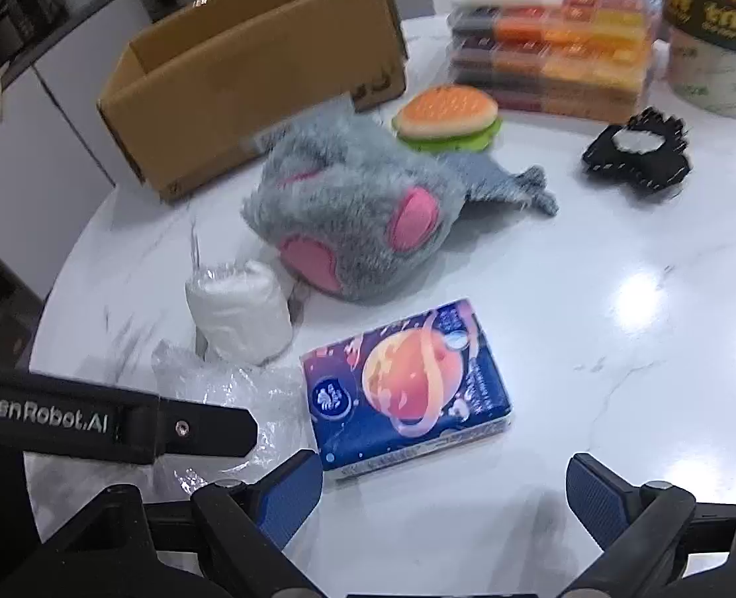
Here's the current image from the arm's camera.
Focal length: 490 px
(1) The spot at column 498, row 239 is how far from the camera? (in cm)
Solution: 23.3 cm
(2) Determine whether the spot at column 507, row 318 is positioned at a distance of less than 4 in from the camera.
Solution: no
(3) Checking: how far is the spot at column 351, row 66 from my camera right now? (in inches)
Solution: 11.9 in
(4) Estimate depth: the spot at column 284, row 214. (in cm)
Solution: 19.8 cm
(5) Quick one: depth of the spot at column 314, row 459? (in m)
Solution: 0.130 m
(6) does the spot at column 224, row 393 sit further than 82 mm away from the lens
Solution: yes
